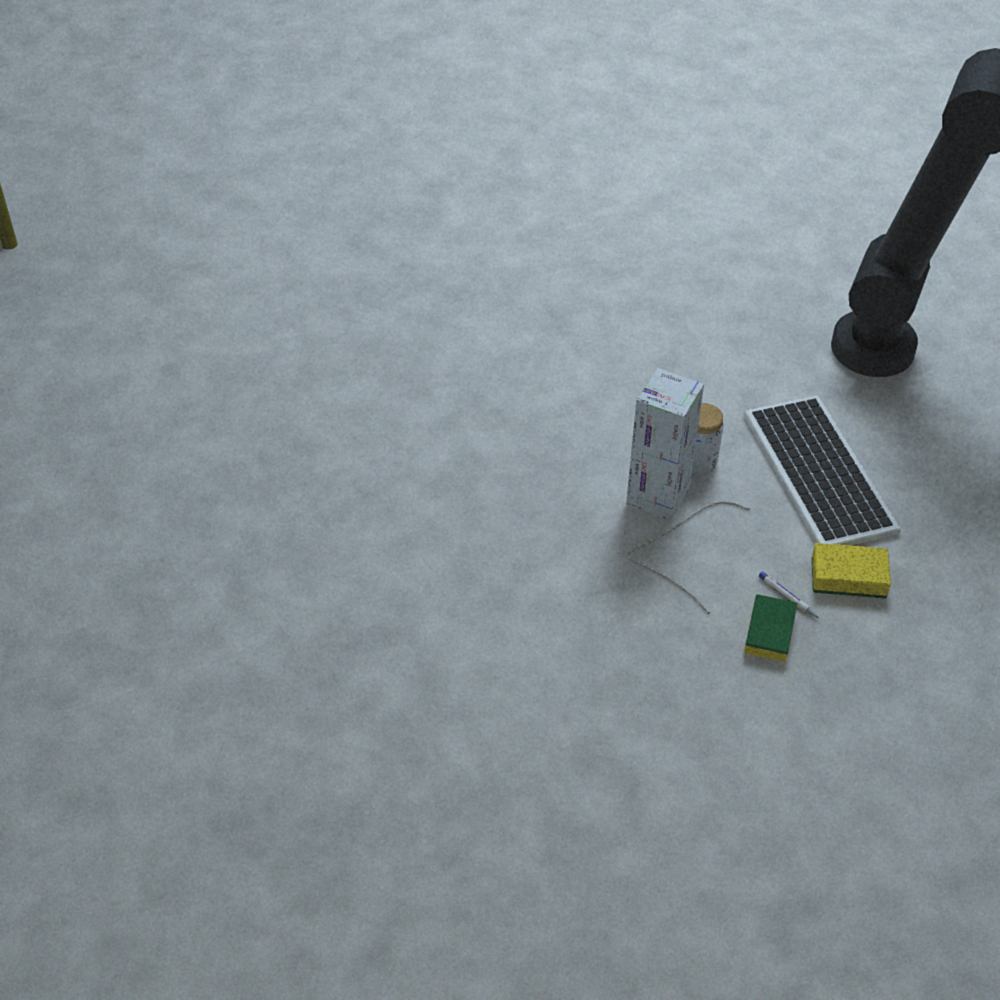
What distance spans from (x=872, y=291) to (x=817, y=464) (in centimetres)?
29.5

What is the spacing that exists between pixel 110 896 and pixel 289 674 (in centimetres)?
39.1

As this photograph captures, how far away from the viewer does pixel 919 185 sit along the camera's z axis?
234.1cm

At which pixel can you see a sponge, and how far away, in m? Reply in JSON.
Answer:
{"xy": [851, 570], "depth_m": 2.263}

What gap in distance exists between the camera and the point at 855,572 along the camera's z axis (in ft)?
7.417

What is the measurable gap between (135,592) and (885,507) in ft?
3.707

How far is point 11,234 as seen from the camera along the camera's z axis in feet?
9.104

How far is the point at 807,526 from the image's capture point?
2356 millimetres

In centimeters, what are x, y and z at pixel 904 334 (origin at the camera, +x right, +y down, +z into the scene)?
(67.6, -27.7, 260.2)

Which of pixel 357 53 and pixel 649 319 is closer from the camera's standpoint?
pixel 649 319

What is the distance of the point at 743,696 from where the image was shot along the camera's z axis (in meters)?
2.155

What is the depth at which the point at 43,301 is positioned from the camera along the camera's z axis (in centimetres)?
270.0

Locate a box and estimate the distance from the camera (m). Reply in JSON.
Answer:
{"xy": [664, 443], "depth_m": 2.259}

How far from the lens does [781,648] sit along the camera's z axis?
2180 millimetres

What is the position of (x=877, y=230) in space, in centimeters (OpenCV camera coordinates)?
(68.9, -49.2, 284.2)

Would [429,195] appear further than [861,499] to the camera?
Yes

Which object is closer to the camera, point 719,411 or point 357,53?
point 719,411

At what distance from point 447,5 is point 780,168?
86.7 cm

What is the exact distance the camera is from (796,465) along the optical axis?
2425 mm
